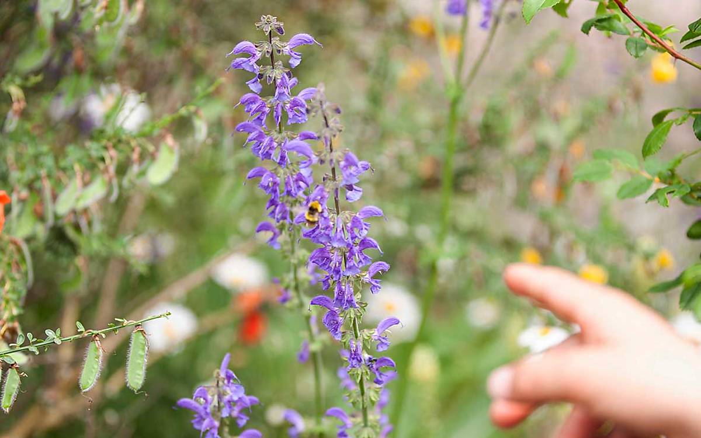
The spot at (x=285, y=178) and the hairy seed pod at (x=136, y=360) are 3.8 inches apart.
Measured from the camera, the hairy seed pod at (x=136, y=360) is 16.5 inches away.
The spot at (x=11, y=243) sits 19.6 inches from the camera.
The spot at (x=78, y=197) and the spot at (x=551, y=371) are 9.5 inches apart.
Seen from the camera, the spot at (x=551, y=371) lies at a depth of 17.5 inches.
In this image, the depth of the spot at (x=285, y=178) is roughly 16.7 inches.
